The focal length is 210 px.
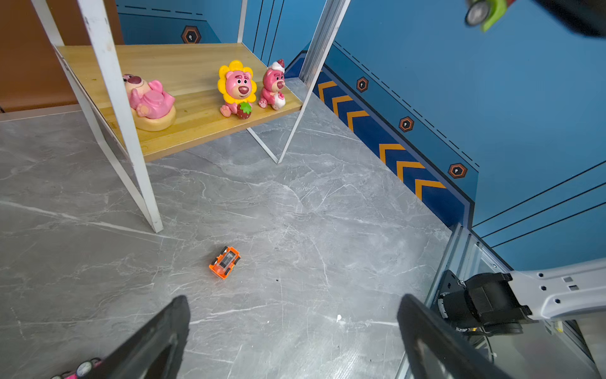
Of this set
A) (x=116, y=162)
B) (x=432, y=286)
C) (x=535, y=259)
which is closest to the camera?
(x=116, y=162)

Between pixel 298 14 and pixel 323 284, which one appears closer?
pixel 323 284

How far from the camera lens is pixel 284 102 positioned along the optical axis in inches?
13.66

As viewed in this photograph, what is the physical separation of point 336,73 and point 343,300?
70.5 cm

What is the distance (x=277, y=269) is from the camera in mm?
380

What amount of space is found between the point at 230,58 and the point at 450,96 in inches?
22.80

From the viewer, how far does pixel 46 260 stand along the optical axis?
276mm

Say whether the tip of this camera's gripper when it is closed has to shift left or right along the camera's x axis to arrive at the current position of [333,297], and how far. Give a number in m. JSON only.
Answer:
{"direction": "right", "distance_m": 0.071}

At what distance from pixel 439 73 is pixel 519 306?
0.529 metres

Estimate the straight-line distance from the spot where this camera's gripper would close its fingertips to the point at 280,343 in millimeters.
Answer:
286

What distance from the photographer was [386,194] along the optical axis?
0.615 m

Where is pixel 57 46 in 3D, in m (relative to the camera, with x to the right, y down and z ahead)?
(-0.301, -0.165, 0.268)

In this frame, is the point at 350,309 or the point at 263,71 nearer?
the point at 350,309

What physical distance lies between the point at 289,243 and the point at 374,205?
0.911ft

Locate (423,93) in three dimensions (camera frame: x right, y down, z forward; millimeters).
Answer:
(376, -254, 624)

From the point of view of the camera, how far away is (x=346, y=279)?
16.56 inches

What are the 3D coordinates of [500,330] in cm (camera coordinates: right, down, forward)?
(34.2, 22.6, 35.3)

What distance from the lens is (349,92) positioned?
2.543 ft

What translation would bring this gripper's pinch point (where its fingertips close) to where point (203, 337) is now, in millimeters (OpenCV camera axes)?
(-125, 144, 197)

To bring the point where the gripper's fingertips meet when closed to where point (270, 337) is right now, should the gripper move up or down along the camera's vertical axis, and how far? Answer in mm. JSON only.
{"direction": "down", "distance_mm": 163}

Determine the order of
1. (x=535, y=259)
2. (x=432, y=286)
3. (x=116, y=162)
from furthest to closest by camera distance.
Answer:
1. (x=535, y=259)
2. (x=432, y=286)
3. (x=116, y=162)

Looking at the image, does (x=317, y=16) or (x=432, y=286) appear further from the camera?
(x=317, y=16)

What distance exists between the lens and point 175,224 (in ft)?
1.176

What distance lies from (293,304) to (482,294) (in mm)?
334

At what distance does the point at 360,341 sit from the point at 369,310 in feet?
0.179

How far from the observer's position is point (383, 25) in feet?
2.077

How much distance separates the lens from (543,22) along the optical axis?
1.439 feet
